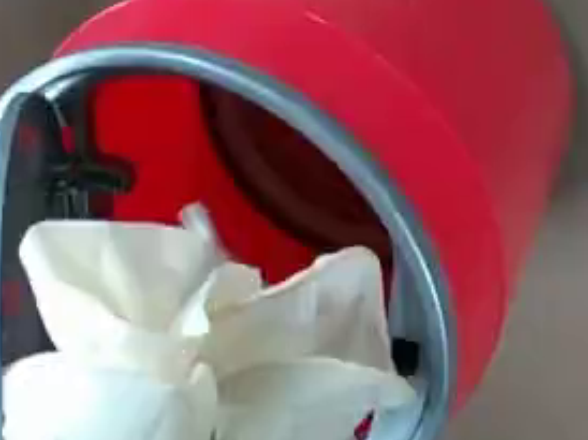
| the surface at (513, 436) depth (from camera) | 497 mm |
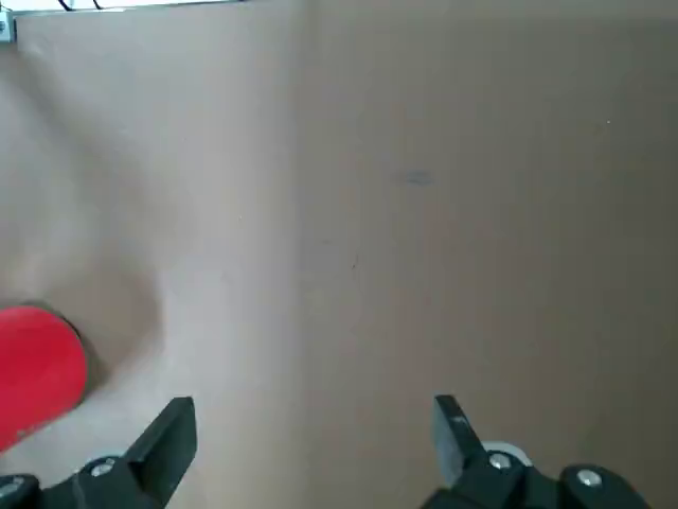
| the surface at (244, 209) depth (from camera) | 603 mm |
